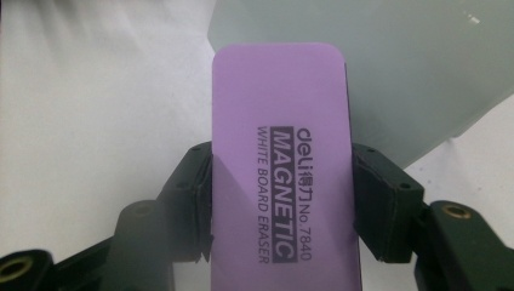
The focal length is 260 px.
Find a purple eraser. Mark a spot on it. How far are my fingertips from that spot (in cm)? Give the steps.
Where the fingertips would meet: at (277, 160), depth ≈ 11.2 cm
Purple eraser: at (286, 245), depth ≈ 8.5 cm
Forward = object depth - fingertip depth = 8.5 - 11.2 = -2.7 cm
Right of the fingertips ≈ 0.1 cm
Down from the fingertips ≈ 2.6 cm
Total distance = sqrt(forward^2 + right^2 + down^2) = sqrt((-2.7)^2 + 0.1^2 + 2.6^2) = 3.7 cm
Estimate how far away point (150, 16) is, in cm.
28.6
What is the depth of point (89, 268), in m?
0.062
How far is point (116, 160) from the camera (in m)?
0.195
